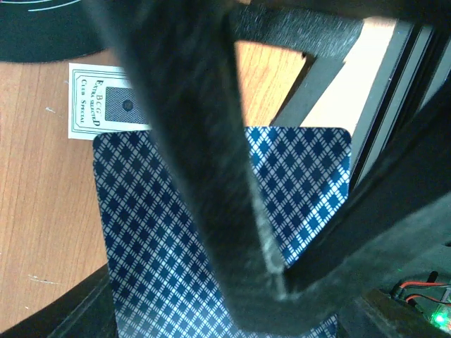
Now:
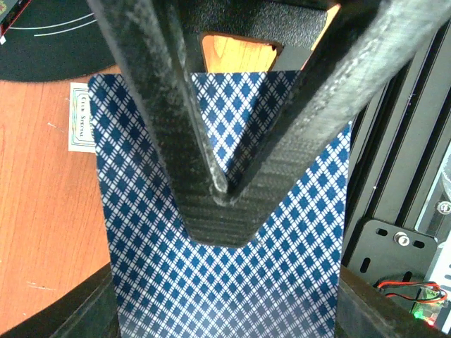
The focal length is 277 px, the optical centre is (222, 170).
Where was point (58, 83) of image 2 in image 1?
[57, 64]
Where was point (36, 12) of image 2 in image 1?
out of view
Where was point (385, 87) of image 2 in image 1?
[415, 70]
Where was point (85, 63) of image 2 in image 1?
[85, 42]
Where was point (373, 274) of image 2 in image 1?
[395, 273]
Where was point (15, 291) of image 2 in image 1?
[17, 284]
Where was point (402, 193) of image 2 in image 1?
hidden
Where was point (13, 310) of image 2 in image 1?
[15, 303]
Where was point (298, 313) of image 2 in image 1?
out of view
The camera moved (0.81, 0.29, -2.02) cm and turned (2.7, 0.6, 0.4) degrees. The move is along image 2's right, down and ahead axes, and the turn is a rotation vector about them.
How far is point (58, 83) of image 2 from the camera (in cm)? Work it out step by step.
In image 1: (57, 64)
Lens distortion: small
Without the rotation = (57, 64) rotated by (-2.7, -0.6, -0.4) degrees = (55, 79)
Parallax in y = 79 - 83 = -4 px, too small to triangulate
Depth by eye ≈ 27.8 cm
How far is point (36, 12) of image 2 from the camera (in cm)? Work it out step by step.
In image 1: out of view, so can't triangulate
Depth by eye ≈ 27.1 cm
